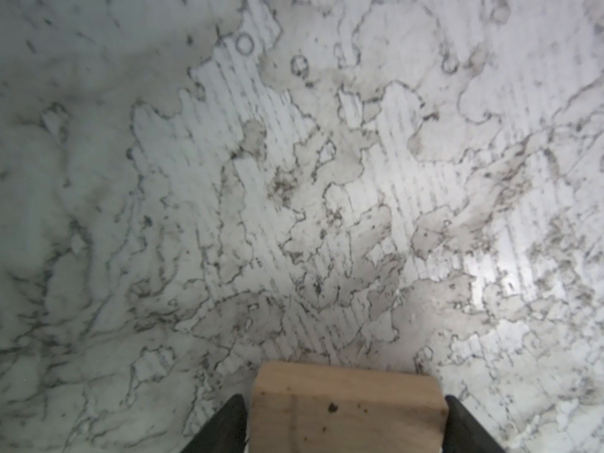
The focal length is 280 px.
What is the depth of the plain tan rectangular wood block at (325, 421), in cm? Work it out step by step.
Real span ≈ 5.9 cm
Edges: (250, 414), (443, 432)
Span in the image = √((443 - 250)² + (432 - 414)²) = 194 px
Distance from the camera = focal length · real span / span in the image = 280 · 5.9 / 194 = 8.5 cm
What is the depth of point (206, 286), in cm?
9.0
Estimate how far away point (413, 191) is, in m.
0.085
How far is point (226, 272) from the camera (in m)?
0.089
